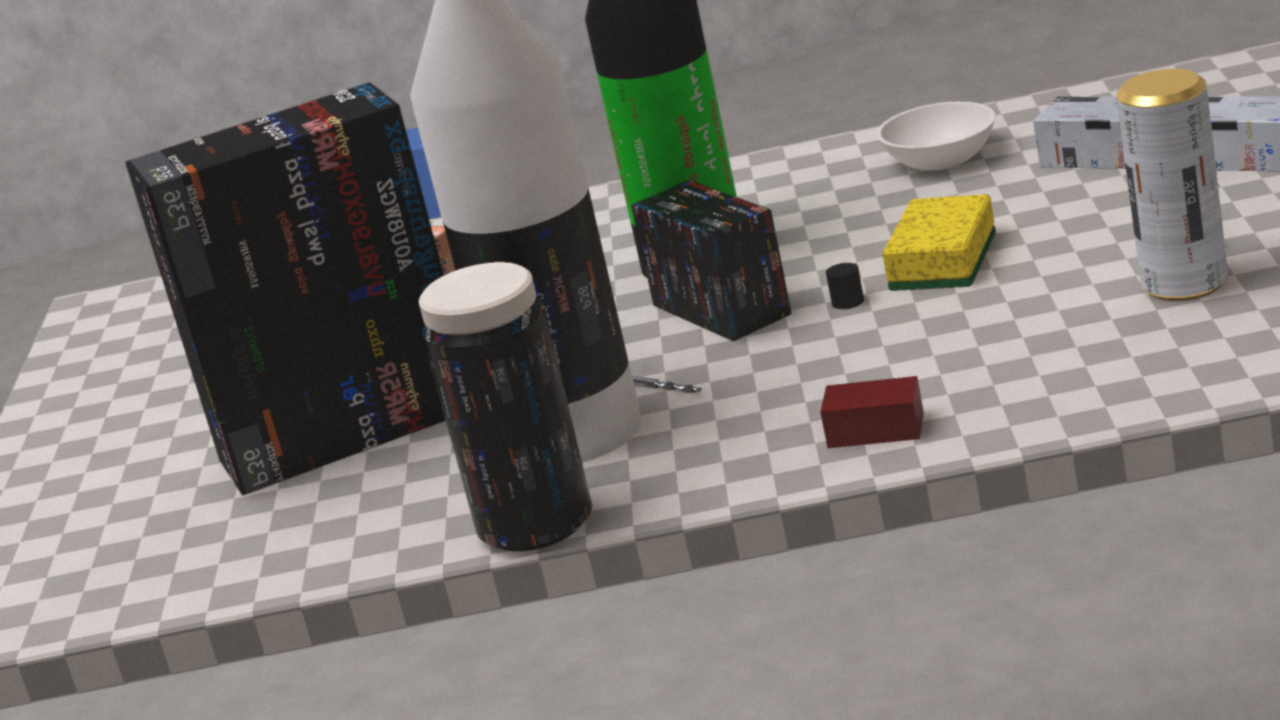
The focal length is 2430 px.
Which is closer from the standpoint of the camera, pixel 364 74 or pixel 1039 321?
pixel 1039 321

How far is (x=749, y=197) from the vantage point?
5.851 ft

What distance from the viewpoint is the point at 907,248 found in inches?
61.70

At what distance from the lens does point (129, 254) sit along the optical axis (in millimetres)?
4042

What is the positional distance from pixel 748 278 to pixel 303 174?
0.29m

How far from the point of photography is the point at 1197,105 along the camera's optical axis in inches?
56.30

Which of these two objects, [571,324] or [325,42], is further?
[325,42]

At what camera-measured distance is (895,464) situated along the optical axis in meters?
1.37

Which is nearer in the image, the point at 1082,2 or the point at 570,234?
the point at 570,234

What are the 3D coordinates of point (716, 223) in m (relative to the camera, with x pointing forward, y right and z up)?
(1.547, 0.049, 0.087)

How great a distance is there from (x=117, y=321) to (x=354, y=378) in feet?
1.25

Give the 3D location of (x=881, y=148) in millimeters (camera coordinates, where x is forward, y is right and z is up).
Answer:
(1817, 181, 158)

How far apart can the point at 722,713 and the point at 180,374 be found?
0.92 meters

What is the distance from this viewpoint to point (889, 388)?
1403 mm

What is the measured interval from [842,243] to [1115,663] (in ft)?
2.86

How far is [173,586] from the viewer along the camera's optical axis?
1.42m

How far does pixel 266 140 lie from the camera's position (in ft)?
4.76
